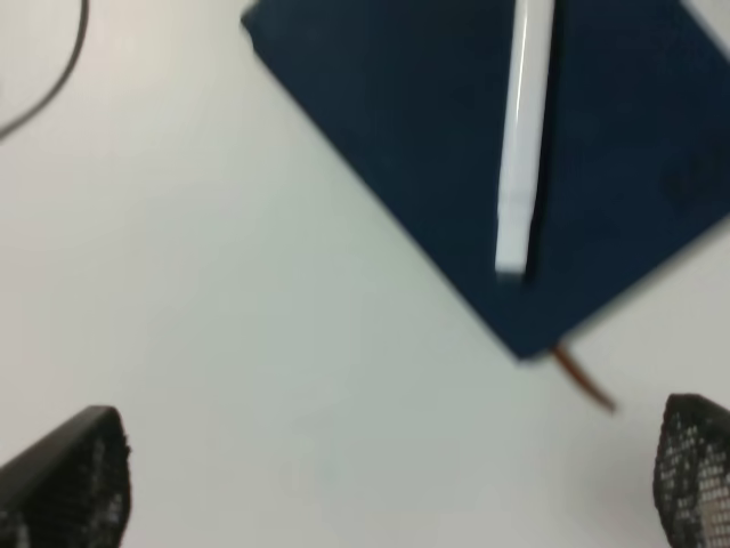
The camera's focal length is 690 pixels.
[request] How far from pixel 448,198 is the dark cover at pixel 457,148, in inches? Digits only.
[reply] 1
[request] Where in the image do you see the pen, and how far from the camera (in inches)?
[reply] 522,148, 12 in
[request] Distance from pixel 129,246 to pixel 394,309, in inches? Digits only.
[reply] 5
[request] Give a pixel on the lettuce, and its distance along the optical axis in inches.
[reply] Can't see any lettuce.
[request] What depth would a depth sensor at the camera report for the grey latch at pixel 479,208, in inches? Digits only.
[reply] Grey latch not found.
